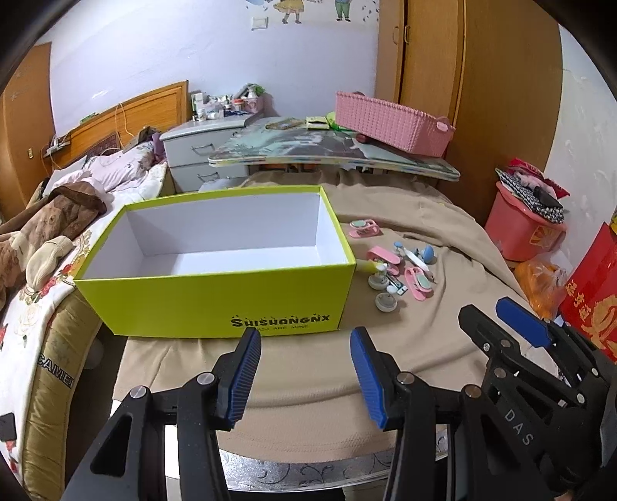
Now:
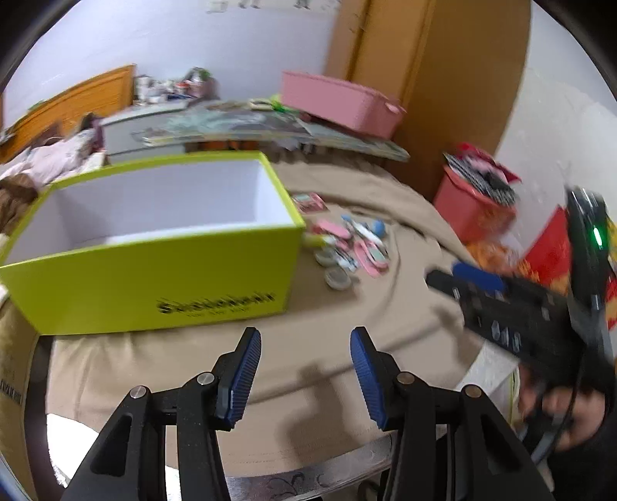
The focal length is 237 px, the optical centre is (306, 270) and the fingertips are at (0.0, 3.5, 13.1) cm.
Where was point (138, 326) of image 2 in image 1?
[208, 335]
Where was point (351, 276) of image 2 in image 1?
[398, 300]
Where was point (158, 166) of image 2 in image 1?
[225, 197]
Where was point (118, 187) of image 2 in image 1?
[188, 213]
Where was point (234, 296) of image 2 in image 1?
[295, 316]
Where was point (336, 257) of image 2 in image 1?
[386, 282]
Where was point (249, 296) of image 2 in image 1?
[308, 317]
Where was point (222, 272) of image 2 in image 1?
[289, 297]
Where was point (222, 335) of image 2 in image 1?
[283, 346]
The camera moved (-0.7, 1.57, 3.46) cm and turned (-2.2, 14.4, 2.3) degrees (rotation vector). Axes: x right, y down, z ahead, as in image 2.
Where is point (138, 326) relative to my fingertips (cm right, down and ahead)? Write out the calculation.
In image 1: (208, 335)
Lens distortion: too large to triangulate
Depth by eye ≈ 15.8 cm
Right of the camera ≈ -14.1 cm
Down from the camera ≈ 4.7 cm
From the fingertips = (right, down, depth) - fingertips = (-14.1, 4.7, 15.8) - (0.0, 3.5, 13.1) = (-14.1, 1.2, 2.7) cm
Would the fingertips close on that exact spot? no
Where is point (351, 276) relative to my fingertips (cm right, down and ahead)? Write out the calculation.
In image 1: (398, 300)
Lens distortion: too large to triangulate
Depth by eye ≈ 26.2 cm
Right of the camera = (x - centre x) × depth / focal length = (351 - 306) × 26.2 / 237 = 5.0 cm
Down from the camera = (y - centre y) × depth / focal length = (276 - 270) × 26.2 / 237 = 0.7 cm
From the fingertips = (right, down, depth) - fingertips = (5.0, 0.7, 26.2) - (0.0, 3.5, 13.1) = (5.0, -2.8, 13.1) cm
Would the fingertips close on that exact spot? no
